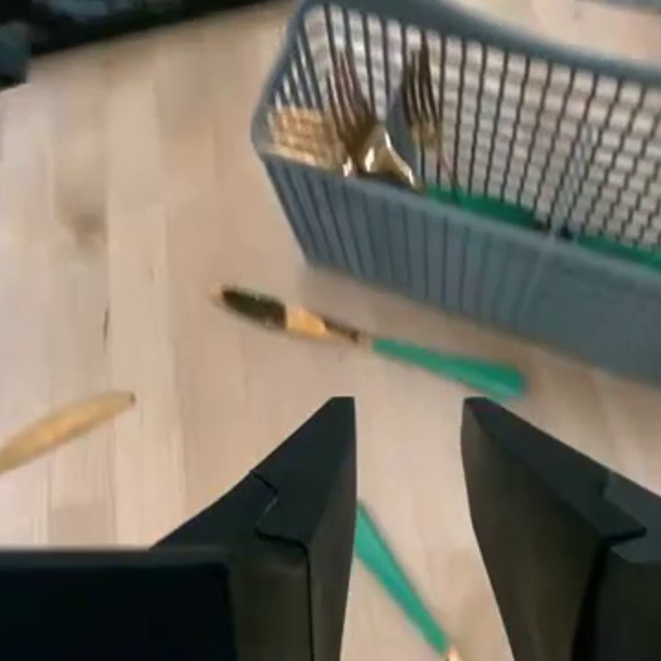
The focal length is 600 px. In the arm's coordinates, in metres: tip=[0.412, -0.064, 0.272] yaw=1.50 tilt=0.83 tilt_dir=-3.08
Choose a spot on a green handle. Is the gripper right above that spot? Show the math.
Green handle: pixel (494, 377)
Spot straight below the gripper: (432, 565)
Offset right in the picture: about 0.046 m
Offset up in the picture: about 0.112 m
Picture right, in the arm's axes = (cos(yaw), sin(yaw)) = (cos(1.50), sin(1.50)) = (0.071, 0.997)
Picture up, in the arm's axes = (-sin(yaw), cos(yaw)) = (-0.997, 0.071)
Move = offset right * picture right + offset up * picture up = 0.046 * (0.071, 0.997) + 0.112 * (-0.997, 0.071) = (-0.108, 0.054) m
Target = tip + move = (0.412, -0.064) + (-0.108, 0.054) = (0.304, -0.010) m
Distance to move = sqrt((-0.108)^2 + 0.054^2) = 0.121 m
Lined up (within 0.02 m)? 0.121 >= 0.02, so no
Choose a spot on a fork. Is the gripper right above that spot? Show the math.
Fork: pixel (364, 136)
Spot straight below the gripper: (432, 565)
Offset right in the picture: about -0.022 m
Offset up in the picture: about 0.191 m
Picture right, in the arm's axes = (cos(yaw), sin(yaw)) = (cos(1.50), sin(1.50)) = (0.071, 0.997)
Picture up, in the arm's axes = (-sin(yaw), cos(yaw)) = (-0.997, 0.071)
Move = offset right * picture right + offset up * picture up = -0.022 * (0.071, 0.997) + 0.191 * (-0.997, 0.071) = (-0.192, -0.008) m
Target = tip + move = (0.412, -0.064) + (-0.192, -0.008) = (0.220, -0.072) m
Distance to move = sqrt((-0.192)^2 + (-0.008)^2) = 0.192 m
Lined up (within 0.02 m)? 0.192 >= 0.02, so no
